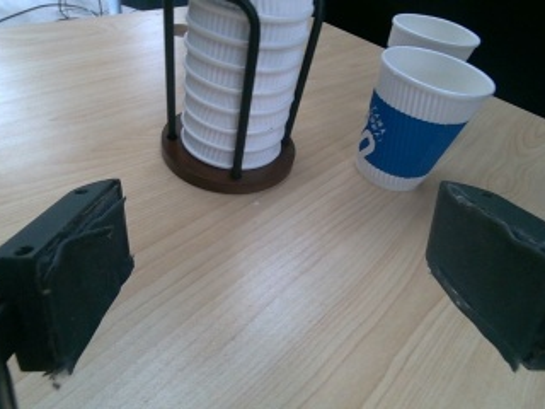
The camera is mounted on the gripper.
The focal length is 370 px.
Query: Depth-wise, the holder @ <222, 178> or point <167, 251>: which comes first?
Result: Point <167, 251> sits closer.
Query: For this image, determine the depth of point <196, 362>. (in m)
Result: It's roughly 0.175 m from the lens.
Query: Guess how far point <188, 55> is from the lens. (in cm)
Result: It's 22.8 cm away.
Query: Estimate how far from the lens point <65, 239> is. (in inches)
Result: Estimated at 2.8 in.
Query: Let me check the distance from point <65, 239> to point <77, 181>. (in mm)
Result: Straight line: 200 mm.
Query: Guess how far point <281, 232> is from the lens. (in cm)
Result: Approximately 24.7 cm.
